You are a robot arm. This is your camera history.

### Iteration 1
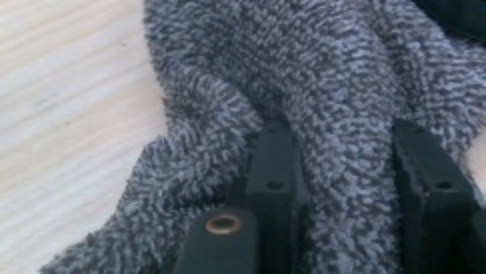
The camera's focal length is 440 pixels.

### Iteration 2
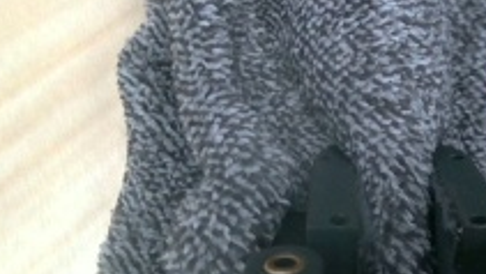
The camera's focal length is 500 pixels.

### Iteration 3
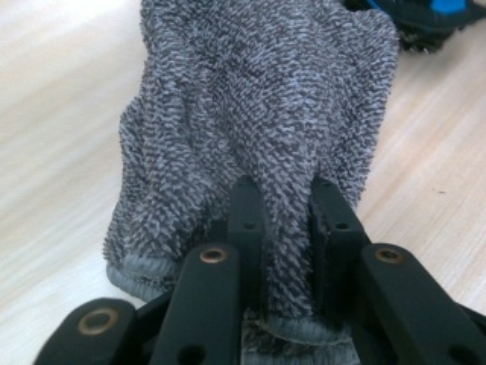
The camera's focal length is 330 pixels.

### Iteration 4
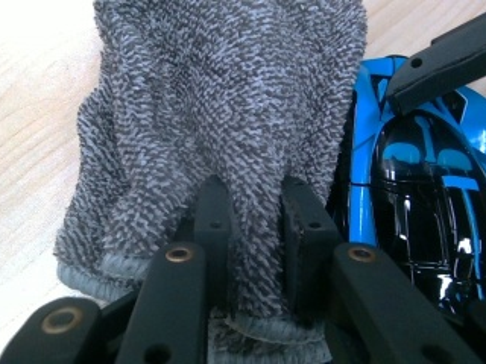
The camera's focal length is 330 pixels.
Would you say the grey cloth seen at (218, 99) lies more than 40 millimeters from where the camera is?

Yes

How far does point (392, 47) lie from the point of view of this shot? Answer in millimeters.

About 164 millimeters

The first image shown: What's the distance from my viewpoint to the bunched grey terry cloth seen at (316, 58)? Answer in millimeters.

About 87 millimeters

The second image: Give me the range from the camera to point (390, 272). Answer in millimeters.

About 75 millimeters

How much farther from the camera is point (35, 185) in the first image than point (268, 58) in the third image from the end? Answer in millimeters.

35 millimeters

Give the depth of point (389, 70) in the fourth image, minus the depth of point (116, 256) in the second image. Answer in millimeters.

29 millimeters

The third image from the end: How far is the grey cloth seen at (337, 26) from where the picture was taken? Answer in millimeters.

About 88 millimeters

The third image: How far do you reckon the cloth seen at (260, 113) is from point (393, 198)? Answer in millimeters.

About 100 millimeters

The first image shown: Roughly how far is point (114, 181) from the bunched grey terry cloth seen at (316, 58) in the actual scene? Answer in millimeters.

About 72 millimeters

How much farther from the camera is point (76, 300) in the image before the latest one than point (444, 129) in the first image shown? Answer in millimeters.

38 millimeters

